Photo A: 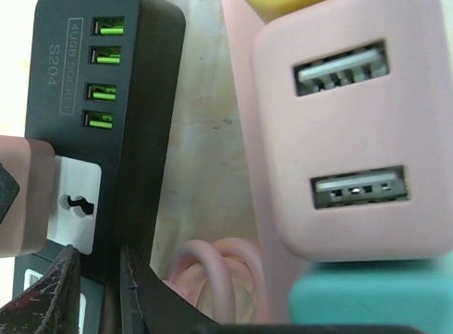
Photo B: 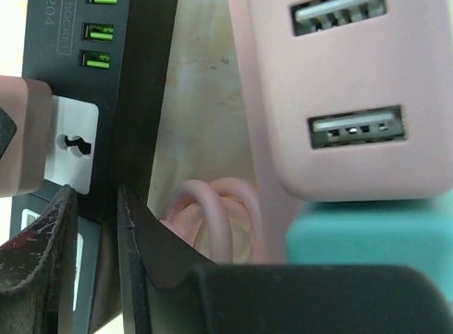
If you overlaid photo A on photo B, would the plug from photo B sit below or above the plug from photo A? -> above
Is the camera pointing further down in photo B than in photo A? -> yes
